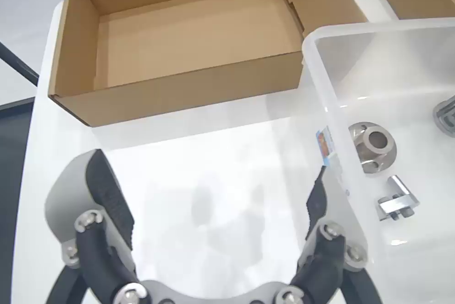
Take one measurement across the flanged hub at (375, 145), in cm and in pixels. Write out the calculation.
Actual size ≈ 5.2 cm
Edge pixels: (367, 122), (384, 170)
Size in pixels = sqrt((384 - 367)^2 + (170 - 122)^2) = 51 px
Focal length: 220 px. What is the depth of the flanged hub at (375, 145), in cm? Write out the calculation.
Depth = focal length * actual size / size in pixels = 220 * 5.2 / 51 = 22.4 cm
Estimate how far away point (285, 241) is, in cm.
20.5
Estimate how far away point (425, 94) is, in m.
0.24
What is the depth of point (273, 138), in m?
0.24
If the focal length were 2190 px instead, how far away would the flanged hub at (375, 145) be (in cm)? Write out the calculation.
Depth = focal length * actual size / size in pixels = 2190 * 5.2 / 51 = 223.3 cm
